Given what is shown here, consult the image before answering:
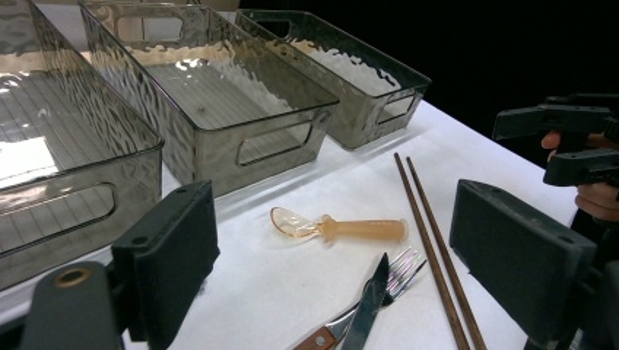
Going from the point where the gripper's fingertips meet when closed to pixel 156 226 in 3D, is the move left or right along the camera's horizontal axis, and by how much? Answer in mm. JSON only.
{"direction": "left", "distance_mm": 45}

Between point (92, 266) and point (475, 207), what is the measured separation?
0.309ft

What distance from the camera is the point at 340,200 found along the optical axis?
32.0cm

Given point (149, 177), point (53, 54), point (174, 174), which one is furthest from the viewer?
point (53, 54)

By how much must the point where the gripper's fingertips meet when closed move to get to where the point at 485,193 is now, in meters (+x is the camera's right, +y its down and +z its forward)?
(0.037, -0.003, -0.029)

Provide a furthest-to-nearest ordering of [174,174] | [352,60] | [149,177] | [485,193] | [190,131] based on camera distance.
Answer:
1. [352,60]
2. [174,174]
3. [190,131]
4. [149,177]
5. [485,193]

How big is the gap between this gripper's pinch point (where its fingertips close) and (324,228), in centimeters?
16.8

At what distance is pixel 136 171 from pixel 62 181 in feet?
0.128

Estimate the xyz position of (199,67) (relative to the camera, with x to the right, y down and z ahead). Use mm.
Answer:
(-157, -153, 449)

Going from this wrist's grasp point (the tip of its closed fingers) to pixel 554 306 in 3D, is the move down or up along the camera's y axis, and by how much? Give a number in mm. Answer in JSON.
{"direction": "down", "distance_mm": 20}

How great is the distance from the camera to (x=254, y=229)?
265mm

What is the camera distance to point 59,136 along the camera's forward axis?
0.280 metres

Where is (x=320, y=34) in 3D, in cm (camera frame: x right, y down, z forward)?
(1.9, -24.4, 54.6)

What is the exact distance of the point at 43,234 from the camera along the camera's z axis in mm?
209

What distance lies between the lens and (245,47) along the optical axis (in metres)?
0.396

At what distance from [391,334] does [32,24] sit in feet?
1.433

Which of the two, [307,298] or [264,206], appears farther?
[264,206]

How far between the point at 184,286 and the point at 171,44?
0.431 meters

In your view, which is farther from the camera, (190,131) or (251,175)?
(251,175)

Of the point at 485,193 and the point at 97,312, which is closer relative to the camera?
the point at 97,312

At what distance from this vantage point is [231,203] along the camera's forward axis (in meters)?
0.279

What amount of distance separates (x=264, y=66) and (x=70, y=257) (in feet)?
0.903

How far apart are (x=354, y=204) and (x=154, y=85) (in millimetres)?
210

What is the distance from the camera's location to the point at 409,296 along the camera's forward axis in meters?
0.255

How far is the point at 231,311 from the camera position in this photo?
20.9 cm

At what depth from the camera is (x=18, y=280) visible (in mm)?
183

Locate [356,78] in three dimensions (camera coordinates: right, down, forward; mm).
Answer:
(78, -160, 520)
